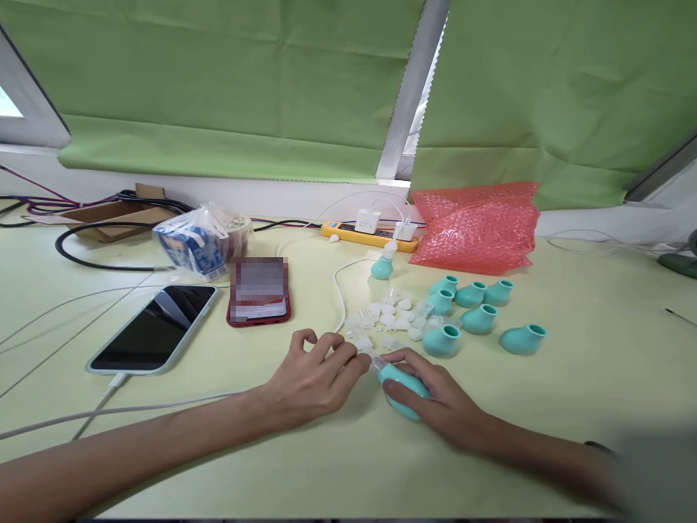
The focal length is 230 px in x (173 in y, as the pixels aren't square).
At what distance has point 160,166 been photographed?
49.8 centimetres

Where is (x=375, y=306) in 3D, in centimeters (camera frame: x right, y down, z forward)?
(4.0, 8.7, 33.9)

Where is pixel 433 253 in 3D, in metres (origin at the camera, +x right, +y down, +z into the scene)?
(0.164, -0.021, 0.455)

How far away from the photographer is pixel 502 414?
9.11 inches

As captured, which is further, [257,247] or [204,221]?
[257,247]

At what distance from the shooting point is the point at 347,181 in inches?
21.32

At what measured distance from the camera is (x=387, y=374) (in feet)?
0.73

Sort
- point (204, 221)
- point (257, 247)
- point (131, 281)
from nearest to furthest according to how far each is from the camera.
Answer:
point (204, 221) → point (131, 281) → point (257, 247)

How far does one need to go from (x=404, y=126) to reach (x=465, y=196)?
241 millimetres

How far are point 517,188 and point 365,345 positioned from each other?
1.648 ft

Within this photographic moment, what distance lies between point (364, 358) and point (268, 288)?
22.6 centimetres

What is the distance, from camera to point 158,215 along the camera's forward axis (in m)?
0.45

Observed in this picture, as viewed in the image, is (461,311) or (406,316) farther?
(461,311)

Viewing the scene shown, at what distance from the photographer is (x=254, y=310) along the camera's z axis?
0.986 ft

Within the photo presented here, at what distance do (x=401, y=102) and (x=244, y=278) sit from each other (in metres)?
0.55

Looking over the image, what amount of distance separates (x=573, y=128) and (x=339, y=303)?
2.351 ft

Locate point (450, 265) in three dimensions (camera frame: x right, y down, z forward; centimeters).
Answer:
(19.7, 1.1, 45.6)

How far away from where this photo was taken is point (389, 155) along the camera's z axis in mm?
555

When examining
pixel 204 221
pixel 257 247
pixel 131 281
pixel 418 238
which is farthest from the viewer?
pixel 418 238

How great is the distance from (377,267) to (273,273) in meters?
0.18

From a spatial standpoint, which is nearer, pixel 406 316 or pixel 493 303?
pixel 406 316

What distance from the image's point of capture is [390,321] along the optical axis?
0.32 metres

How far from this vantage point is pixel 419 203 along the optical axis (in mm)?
534
